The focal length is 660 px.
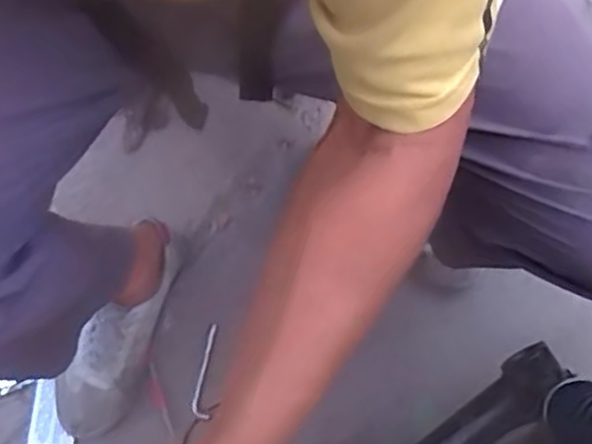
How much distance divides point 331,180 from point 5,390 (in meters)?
0.609

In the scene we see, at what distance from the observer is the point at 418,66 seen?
30.2cm

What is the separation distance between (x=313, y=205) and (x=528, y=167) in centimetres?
17.7

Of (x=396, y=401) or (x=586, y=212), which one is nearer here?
(x=586, y=212)

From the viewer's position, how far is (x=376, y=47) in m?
0.288

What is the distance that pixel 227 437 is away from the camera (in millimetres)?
343

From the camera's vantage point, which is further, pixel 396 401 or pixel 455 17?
pixel 396 401

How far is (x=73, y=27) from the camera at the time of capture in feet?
1.603

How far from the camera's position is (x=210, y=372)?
817 millimetres

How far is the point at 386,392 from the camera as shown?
84.3cm

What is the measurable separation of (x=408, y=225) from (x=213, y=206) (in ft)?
1.804

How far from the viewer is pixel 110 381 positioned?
0.772m

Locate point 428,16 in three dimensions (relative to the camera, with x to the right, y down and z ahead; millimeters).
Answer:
(57, -88, 278)

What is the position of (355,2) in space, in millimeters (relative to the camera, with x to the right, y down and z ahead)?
(25, -93, 274)

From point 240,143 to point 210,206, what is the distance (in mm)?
99

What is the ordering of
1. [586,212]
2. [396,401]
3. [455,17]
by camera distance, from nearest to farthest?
[455,17] → [586,212] → [396,401]

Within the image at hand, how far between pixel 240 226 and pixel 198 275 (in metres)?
0.084

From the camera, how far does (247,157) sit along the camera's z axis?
89.3 cm

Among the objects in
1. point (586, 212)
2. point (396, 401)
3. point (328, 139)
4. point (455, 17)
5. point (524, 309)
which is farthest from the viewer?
point (524, 309)

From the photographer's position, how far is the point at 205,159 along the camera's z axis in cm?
88.0

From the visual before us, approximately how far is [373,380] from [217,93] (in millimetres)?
438

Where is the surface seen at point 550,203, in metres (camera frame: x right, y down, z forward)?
(0.172, -0.013, 0.447)

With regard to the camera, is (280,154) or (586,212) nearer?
(586,212)
